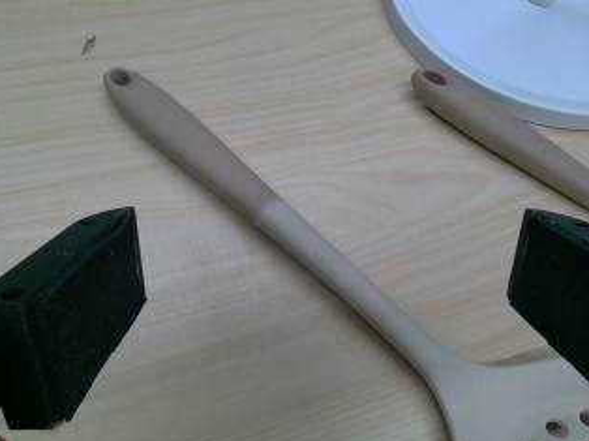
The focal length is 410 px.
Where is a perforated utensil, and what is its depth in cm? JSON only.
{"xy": [528, 408], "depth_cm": 15.7}
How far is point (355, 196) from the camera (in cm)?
20.4
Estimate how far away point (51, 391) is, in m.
0.066
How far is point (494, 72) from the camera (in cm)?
23.9
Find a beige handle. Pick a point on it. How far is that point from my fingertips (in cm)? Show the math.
Where the fingertips would meet: pixel (334, 232), depth ≈ 11.2 cm
Beige handle: pixel (162, 119), depth ≈ 19.7 cm
Ahead = object depth − fingertip depth = 19.7 − 11.2 = 8.5 cm
Right of the fingertips ≈ -7.6 cm
Down from the fingertips ≈ -5.4 cm
Distance = √(ahead² + right² + down²) = √(8.5² + (-7.6)² + (-5.4)²) = 12.6 cm
